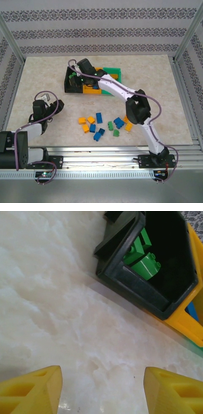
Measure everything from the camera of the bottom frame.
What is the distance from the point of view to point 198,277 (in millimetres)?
221

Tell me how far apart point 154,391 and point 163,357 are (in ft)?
0.634

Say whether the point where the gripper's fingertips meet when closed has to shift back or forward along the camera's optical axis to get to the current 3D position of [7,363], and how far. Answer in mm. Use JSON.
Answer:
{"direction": "forward", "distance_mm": 26}

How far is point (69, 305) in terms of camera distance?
0.170 metres

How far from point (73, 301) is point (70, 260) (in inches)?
2.03

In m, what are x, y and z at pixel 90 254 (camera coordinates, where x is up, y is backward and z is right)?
(0.076, -0.217, -0.015)

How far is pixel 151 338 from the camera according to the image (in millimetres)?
247

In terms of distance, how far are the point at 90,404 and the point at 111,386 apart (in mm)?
30

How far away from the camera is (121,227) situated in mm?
182

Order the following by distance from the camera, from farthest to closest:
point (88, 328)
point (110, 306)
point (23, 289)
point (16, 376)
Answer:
point (110, 306)
point (88, 328)
point (23, 289)
point (16, 376)

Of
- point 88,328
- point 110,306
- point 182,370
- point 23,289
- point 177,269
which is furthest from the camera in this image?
point 182,370

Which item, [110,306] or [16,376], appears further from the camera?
[110,306]

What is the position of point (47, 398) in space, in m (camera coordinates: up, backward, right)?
(-0.037, -0.071, -0.023)

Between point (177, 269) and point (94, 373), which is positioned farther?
point (177, 269)

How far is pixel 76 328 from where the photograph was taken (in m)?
0.167

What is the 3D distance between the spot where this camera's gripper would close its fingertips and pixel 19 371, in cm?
6.9

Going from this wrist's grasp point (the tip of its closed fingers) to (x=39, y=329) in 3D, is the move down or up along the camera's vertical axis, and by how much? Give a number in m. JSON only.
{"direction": "up", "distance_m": 0.021}

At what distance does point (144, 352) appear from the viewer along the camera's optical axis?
226 millimetres

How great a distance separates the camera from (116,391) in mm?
176

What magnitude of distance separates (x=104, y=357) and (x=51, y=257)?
121 millimetres

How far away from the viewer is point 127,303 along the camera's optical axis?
23.6 centimetres

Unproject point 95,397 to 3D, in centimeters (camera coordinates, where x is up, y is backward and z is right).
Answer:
(-8.1, -15.7, -0.6)

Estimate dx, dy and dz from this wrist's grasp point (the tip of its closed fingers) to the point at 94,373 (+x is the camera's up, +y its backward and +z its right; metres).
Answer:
(-0.026, -0.071, -0.008)

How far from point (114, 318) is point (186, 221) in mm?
214

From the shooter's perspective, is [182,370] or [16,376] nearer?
[16,376]

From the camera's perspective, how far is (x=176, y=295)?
0.224 m

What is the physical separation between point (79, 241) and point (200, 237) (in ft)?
1.552
